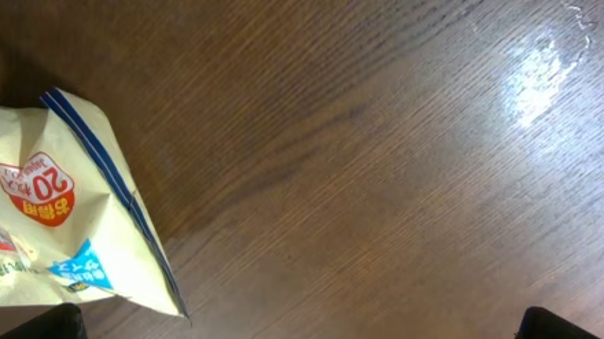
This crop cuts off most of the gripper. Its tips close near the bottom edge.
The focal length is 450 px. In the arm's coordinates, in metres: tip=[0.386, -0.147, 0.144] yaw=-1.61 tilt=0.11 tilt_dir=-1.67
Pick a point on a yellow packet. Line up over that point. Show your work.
Yellow packet: pixel (15, 217)
Where the gripper would land: (270, 111)
Offset right in the picture ≈ -0.112 m
Offset up in the picture ≈ -0.029 m
Picture right, in the arm's axes = (cos(yaw), sin(yaw)) = (cos(-1.61), sin(-1.61)) = (-0.039, -0.999)
Picture up, in the arm's axes = (-sin(yaw), cos(yaw)) = (0.999, -0.039)
Move = offset right * picture right + offset up * picture up = -0.112 * (-0.039, -0.999) + (-0.029) * (0.999, -0.039) = (-0.025, 0.113) m
Goal = tip + move = (0.386, -0.147) + (-0.025, 0.113) = (0.361, -0.034) m
Length of the move = sqrt((-0.025)^2 + 0.113^2) = 0.116 m
Already lined up (within 0.02 m)? 0.116 >= 0.02, so no
